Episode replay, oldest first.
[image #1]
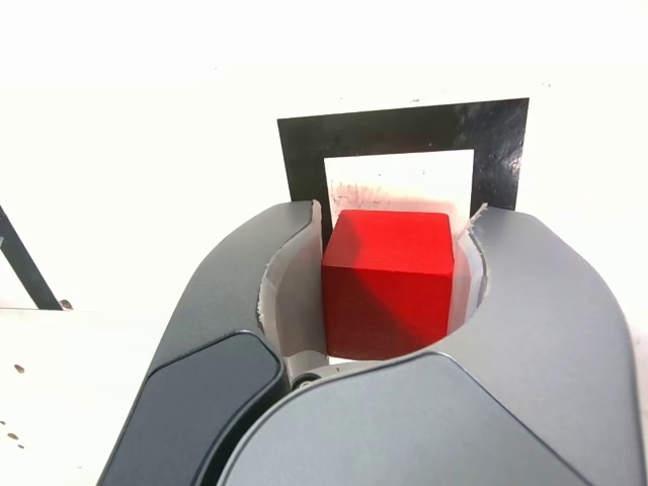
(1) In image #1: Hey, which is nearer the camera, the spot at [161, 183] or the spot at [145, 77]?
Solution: spot at [145, 77]
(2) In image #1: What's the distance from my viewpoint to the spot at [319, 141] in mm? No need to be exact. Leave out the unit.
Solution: 166
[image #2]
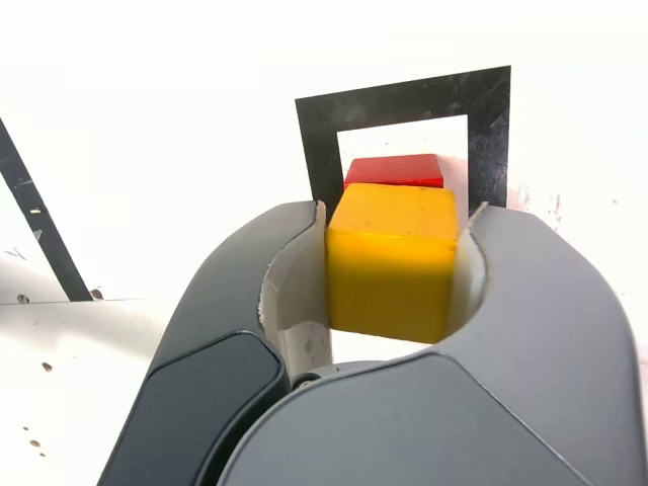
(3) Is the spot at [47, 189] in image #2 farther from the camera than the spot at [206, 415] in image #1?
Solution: yes
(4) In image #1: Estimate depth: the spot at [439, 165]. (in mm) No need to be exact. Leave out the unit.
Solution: 161
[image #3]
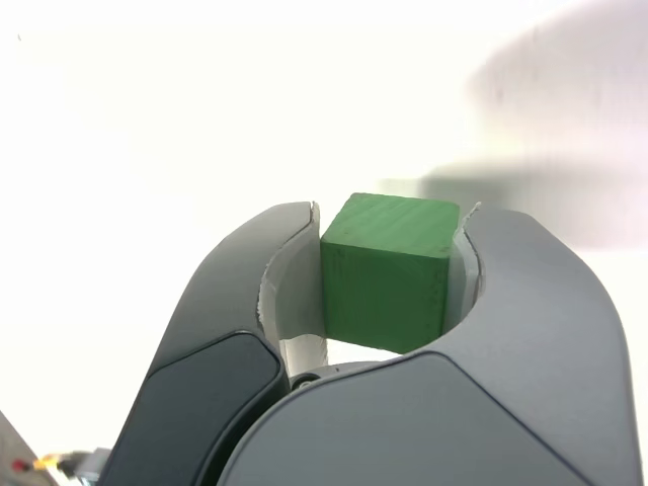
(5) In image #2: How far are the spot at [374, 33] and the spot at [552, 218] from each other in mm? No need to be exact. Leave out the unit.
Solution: 122
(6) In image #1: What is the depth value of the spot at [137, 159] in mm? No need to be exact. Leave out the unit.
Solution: 187
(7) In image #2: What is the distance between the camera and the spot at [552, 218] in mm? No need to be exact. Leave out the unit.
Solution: 193
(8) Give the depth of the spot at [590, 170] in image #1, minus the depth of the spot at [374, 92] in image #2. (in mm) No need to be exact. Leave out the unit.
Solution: -31
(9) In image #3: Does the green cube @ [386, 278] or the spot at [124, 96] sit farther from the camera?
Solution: spot at [124, 96]
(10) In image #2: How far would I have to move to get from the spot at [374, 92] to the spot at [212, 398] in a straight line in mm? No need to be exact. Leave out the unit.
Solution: 157
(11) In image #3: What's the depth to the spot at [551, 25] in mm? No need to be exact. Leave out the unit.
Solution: 140
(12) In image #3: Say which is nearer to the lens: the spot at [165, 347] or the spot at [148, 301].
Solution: spot at [165, 347]
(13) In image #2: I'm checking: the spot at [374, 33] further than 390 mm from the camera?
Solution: no
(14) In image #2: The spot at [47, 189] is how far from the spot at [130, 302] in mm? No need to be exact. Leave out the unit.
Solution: 87
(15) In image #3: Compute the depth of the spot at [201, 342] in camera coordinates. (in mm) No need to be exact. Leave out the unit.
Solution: 73
